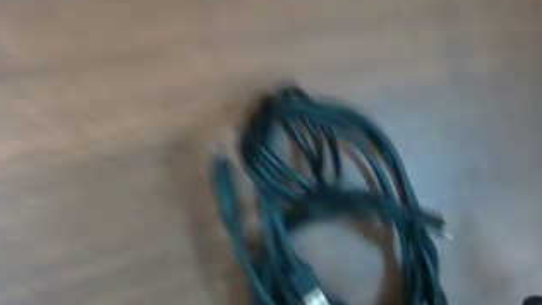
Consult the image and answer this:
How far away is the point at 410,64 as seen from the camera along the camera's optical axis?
0.421m

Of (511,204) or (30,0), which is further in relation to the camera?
(511,204)

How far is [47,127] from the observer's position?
0.309 m

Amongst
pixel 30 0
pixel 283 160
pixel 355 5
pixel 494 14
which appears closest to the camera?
pixel 30 0

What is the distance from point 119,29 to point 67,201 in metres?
0.108

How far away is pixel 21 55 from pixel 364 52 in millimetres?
232

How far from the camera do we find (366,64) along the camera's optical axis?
405 millimetres

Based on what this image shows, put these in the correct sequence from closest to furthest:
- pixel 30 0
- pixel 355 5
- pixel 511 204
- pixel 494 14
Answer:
pixel 30 0
pixel 355 5
pixel 511 204
pixel 494 14

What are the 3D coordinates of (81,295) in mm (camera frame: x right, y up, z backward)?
(-103, -77, -302)

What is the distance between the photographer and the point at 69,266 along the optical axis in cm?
30.2

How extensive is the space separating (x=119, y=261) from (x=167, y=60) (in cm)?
12.4

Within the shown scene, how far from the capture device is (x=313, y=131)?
14.58 inches

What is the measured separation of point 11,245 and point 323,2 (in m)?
0.259

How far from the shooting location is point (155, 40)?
1.124 feet

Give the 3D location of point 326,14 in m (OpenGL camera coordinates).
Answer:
(0.040, 0.100, -0.398)

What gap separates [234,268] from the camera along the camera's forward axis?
34.0 centimetres

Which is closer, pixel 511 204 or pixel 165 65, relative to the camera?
pixel 165 65

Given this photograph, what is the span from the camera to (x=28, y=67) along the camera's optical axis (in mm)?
310

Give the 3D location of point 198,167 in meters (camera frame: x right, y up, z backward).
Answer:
(-0.045, -0.009, -0.341)

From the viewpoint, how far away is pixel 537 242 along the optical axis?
1.454ft

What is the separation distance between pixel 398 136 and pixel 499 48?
0.136 m

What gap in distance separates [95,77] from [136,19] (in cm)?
4.7
